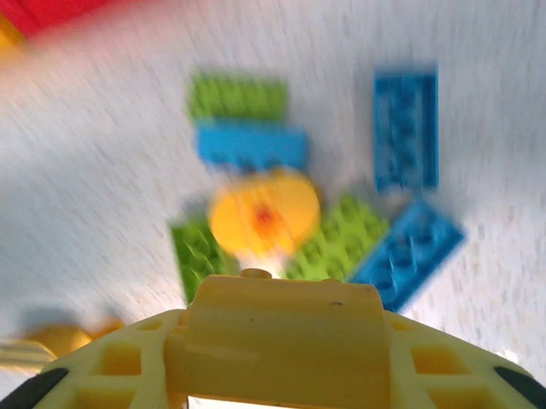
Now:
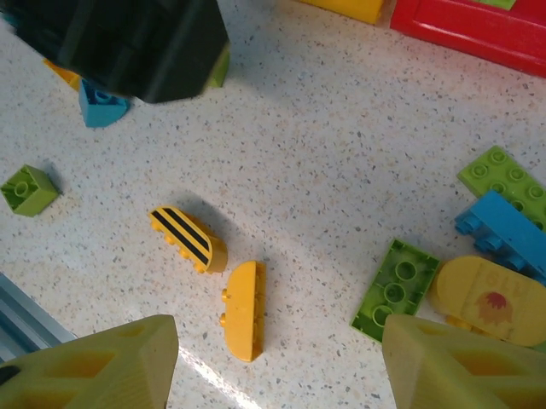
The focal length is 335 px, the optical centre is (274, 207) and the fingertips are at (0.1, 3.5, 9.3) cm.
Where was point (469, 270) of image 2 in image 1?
[230, 210]
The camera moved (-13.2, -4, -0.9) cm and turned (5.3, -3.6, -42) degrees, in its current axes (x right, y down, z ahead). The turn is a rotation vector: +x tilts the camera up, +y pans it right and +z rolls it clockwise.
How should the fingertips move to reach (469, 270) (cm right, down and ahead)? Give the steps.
Match in image 1: (230, 210)
Lens distortion: small
Corrected for the turn = (230, 210) rotated by (-5.3, 3.6, 42) degrees = (248, 216)
Parallax in x = 248 − 469 = -221 px
Pixels from centre = 248 − 274 = -26 px
Depth = (focal length × move right − pixels from centre × move ahead) ÷ parallax = (335 × (-13.2) − (-26) × (-0.9)) ÷ (-221) = (-4422 − 23.4) ÷ (-221) = -4445.4 ÷ (-221) = 20.1 cm
Right of the camera ≈ 11.9 cm
Down from the camera ≈ 3.8 cm
Offset = (right, down, depth) − fingertips = (11.9, 3.8, 20.1) − (0.1, 3.5, 9.3) = (11.8, 0.3, 10.8) cm
If I closed now, would that point be between the fingertips? no
